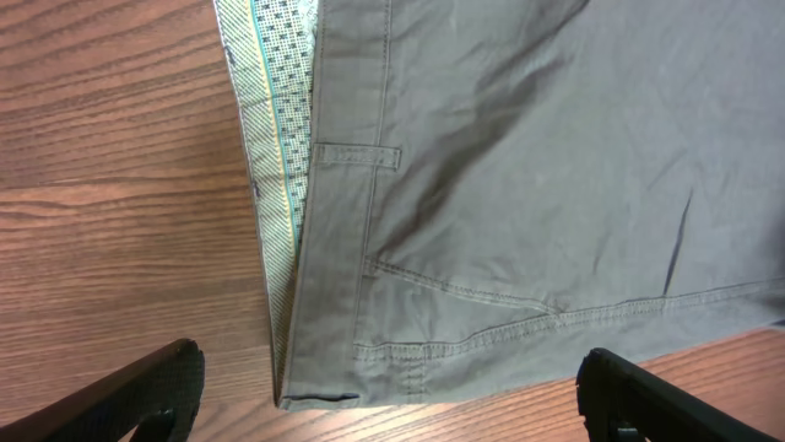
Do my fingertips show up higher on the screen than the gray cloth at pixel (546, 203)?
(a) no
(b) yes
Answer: a
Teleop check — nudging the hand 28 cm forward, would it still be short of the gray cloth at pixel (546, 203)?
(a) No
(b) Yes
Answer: a
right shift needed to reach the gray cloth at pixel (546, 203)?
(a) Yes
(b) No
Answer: a
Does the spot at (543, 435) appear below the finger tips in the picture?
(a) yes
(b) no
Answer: a
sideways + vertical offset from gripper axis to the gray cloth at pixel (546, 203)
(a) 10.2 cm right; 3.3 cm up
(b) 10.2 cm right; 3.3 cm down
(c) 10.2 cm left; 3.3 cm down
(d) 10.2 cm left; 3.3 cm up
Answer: b
